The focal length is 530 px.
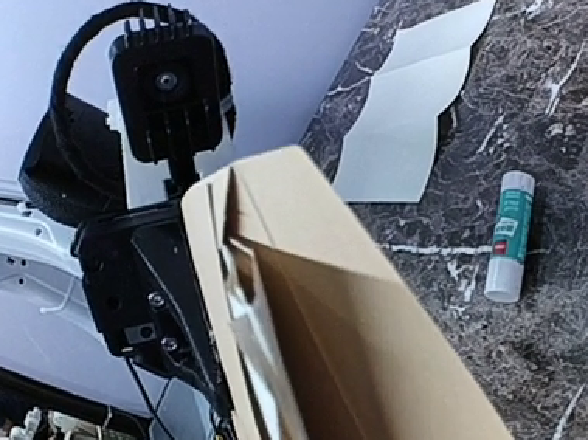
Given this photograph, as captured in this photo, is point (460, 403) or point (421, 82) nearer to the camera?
point (460, 403)

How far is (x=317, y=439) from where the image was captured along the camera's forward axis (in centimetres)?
8.6

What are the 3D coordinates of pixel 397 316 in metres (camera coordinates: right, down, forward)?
(0.016, 0.015, 0.081)

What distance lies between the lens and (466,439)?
0.249 ft

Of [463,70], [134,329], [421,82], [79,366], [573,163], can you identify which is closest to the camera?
[134,329]

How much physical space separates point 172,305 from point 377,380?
12.1 centimetres

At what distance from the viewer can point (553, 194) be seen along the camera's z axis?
331mm

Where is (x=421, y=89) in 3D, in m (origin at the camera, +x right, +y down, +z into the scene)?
(0.134, -0.142, 0.547)

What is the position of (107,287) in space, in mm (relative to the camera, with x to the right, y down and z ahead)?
(-78, 27, 213)

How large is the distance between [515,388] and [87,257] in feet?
0.81

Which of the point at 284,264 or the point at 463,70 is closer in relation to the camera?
the point at 284,264

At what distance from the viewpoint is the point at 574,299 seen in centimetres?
28.1

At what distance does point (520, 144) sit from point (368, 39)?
440 mm

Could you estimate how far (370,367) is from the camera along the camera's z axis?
83 mm

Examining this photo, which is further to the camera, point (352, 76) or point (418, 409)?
point (352, 76)

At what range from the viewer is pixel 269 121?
828 millimetres

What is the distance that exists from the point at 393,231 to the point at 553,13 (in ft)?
0.82

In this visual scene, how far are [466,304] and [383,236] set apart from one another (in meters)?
0.14

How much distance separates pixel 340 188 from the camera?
2.013 feet

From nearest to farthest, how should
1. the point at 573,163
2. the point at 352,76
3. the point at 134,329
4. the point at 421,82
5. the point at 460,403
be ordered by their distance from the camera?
1. the point at 460,403
2. the point at 134,329
3. the point at 573,163
4. the point at 421,82
5. the point at 352,76

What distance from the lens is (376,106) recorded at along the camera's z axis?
0.62 meters

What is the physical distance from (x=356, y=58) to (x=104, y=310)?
0.64m

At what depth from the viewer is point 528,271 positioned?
32.2cm
